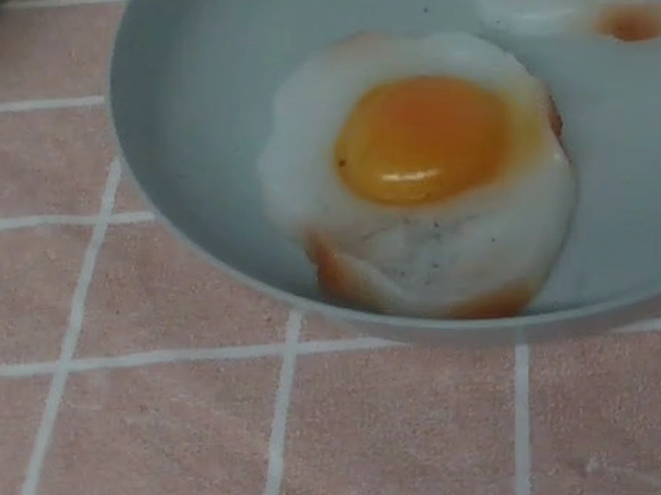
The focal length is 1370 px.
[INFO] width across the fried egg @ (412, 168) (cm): 7.0
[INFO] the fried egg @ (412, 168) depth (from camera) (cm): 29.6
